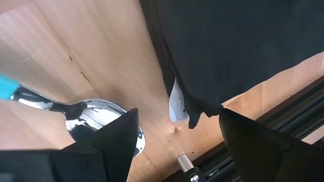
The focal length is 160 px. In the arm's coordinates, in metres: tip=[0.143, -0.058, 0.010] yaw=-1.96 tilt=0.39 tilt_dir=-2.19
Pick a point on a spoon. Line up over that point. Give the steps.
Spoon: pixel (96, 119)
Where the gripper would land: (162, 100)
Offset right in the picture ≈ -0.050 m
Offset up in the picture ≈ 0.002 m
Picture right, in the arm's axes = (cos(yaw), sin(yaw)) = (cos(-1.96), sin(-1.96)) = (-0.379, -0.925)
Picture up, in the arm's axes = (-sin(yaw), cos(yaw)) = (0.925, -0.379)
Move = offset right × picture right + offset up × picture up = -0.050 × (-0.379, -0.925) + 0.002 × (0.925, -0.379) = (0.021, 0.045) m
New position = tip + move = (0.143, -0.058) + (0.021, 0.045) = (0.164, -0.013) m
Distance to move = √(0.021² + 0.045²) = 0.050 m
Lined up already (within 0.02 m)? 0.050 ≥ 0.02, so no
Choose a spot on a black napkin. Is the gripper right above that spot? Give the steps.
Black napkin: pixel (228, 50)
Where the gripper would land: (162, 100)
Offset right in the picture ≈ 0.051 m
Offset up in the picture ≈ 0.038 m
Picture right, in the arm's axes = (cos(yaw), sin(yaw)) = (cos(-1.96), sin(-1.96)) = (-0.379, -0.925)
Picture up, in the arm's axes = (-sin(yaw), cos(yaw)) = (0.925, -0.379)
Move = offset right × picture right + offset up × picture up = 0.051 × (-0.379, -0.925) + 0.038 × (0.925, -0.379) = (0.016, -0.062) m
New position = tip + move = (0.143, -0.058) + (0.016, -0.062) = (0.159, -0.120) m
Distance to move = √(0.016² + (-0.062)²) = 0.064 m
Lined up (within 0.02 m)? 0.064 ≥ 0.02, so no
